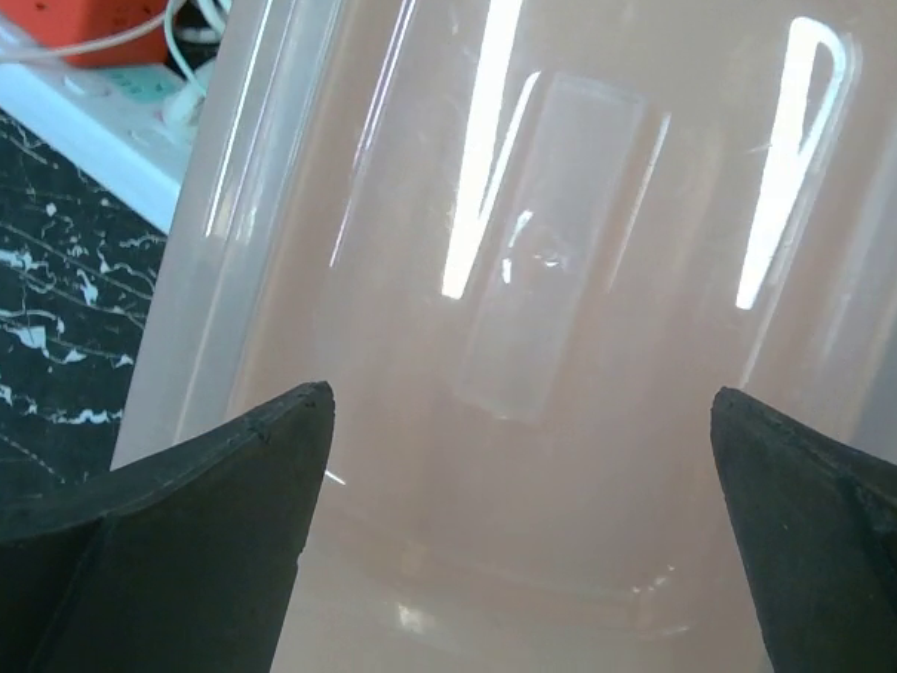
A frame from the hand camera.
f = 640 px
Suppose the picture is drawn on a screen starting at its bottom row. Which shows up first, the red adapter near x=71, y=2 or the long white socket strip near x=89, y=110?
(1) the long white socket strip
(2) the red adapter
Answer: 1
Which side edge of the image, left or right, would the long white socket strip near x=89, y=110 reach if pushed sideways along the longest route out?
(1) right
(2) left
Answer: 1
